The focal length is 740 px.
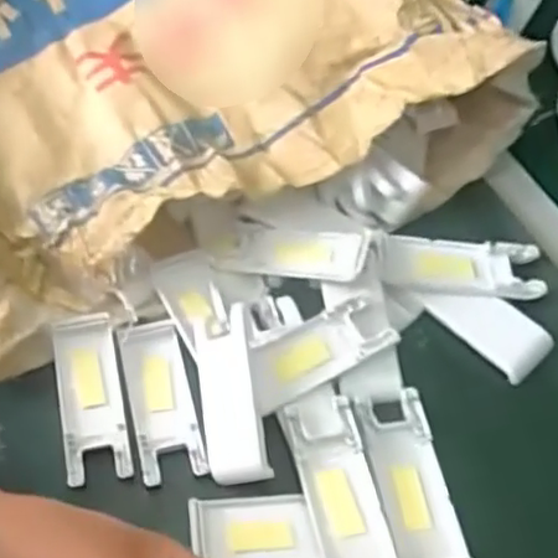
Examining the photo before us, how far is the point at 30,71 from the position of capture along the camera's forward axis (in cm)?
56.9

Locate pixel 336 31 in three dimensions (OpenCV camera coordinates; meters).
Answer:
(0.040, -0.176, 0.530)

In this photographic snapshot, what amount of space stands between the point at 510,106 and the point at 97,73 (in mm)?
308

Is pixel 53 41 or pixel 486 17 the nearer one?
pixel 486 17

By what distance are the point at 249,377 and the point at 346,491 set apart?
0.275 feet

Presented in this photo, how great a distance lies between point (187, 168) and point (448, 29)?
0.196 meters

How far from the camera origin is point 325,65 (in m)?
0.524

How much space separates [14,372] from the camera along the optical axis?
47.3cm

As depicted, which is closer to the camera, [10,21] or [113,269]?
[113,269]

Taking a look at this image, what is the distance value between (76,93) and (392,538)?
1.257 feet

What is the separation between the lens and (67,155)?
534mm

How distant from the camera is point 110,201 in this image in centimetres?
48.7

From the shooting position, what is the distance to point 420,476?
0.450 metres

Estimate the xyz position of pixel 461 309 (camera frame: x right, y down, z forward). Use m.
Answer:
(0.117, 0.019, 0.507)

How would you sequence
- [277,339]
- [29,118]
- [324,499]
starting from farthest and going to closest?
[29,118] → [277,339] → [324,499]

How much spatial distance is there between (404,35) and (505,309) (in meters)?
0.191

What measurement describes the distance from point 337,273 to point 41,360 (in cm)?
20.3

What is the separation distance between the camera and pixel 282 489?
43.3 cm

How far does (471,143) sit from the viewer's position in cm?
56.8

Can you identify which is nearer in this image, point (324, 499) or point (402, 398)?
point (324, 499)

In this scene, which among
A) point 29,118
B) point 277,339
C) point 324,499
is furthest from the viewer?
point 29,118

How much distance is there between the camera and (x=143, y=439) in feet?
1.462

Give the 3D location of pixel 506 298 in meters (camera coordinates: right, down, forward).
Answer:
(0.144, 0.011, 0.505)
